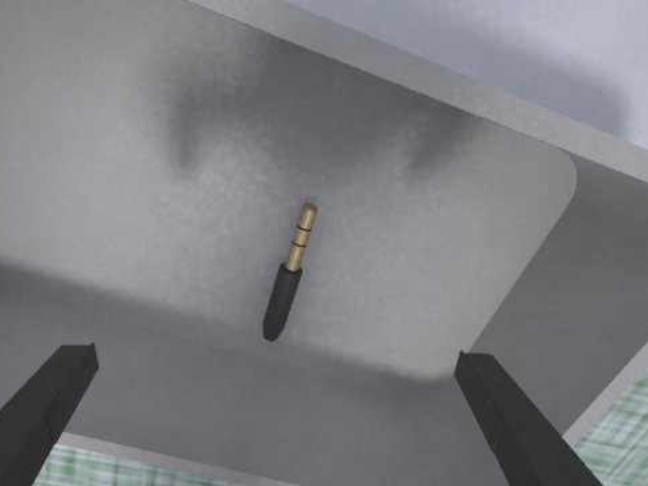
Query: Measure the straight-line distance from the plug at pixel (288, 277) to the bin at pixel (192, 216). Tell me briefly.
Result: About 4.8 cm, straight-line.
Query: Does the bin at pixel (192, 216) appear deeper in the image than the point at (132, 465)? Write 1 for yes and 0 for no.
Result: 0
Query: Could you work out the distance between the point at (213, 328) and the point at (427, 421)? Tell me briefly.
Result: They're about 11.4 cm apart.
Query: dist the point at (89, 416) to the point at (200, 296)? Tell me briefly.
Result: It comes to 6.4 cm.
